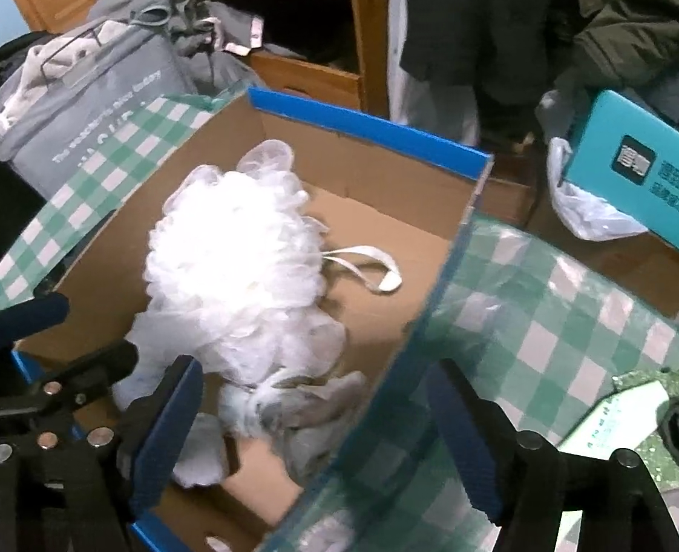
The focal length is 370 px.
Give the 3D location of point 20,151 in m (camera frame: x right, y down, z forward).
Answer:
(-0.472, -0.185, 0.382)

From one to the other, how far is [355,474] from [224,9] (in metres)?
1.04

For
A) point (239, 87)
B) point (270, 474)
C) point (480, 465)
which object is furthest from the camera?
point (239, 87)

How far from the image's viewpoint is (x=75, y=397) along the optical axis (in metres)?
0.11

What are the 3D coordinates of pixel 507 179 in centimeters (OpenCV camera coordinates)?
(31.8, -17.9, 63.7)

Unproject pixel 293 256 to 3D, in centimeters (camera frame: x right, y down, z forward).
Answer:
(-2.8, -1.2, 22.5)

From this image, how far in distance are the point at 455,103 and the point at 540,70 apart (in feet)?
0.96

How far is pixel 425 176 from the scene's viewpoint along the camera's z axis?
27.4 cm

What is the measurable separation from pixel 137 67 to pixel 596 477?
0.68 metres

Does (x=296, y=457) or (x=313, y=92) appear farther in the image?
(x=313, y=92)

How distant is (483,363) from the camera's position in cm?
26.0

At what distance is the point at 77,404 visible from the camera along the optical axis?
0.11 metres

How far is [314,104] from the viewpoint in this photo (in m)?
0.28

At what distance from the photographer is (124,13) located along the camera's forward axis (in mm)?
574

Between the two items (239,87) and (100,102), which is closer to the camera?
(100,102)

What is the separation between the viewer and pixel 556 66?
1.321ft

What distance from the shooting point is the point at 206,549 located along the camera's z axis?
161mm

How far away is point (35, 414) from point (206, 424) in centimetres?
15.8

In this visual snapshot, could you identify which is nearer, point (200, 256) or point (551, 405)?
point (200, 256)

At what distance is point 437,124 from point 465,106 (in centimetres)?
7.9

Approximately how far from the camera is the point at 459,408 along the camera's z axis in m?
0.09

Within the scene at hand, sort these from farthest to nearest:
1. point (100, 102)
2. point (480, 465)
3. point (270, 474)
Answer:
1. point (100, 102)
2. point (270, 474)
3. point (480, 465)

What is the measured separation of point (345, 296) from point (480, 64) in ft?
1.32
